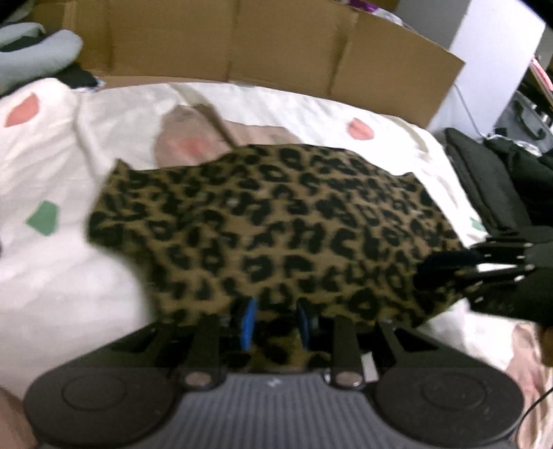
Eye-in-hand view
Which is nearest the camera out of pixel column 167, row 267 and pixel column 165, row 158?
Pixel column 167, row 267
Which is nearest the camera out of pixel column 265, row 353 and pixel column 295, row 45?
Pixel column 265, row 353
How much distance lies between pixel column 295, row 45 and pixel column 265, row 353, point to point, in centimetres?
48.5 centimeters
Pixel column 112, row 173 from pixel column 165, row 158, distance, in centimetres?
6.3 centimeters
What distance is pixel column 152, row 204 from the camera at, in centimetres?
19.3 centimeters
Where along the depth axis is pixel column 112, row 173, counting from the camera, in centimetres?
18.8 centimeters
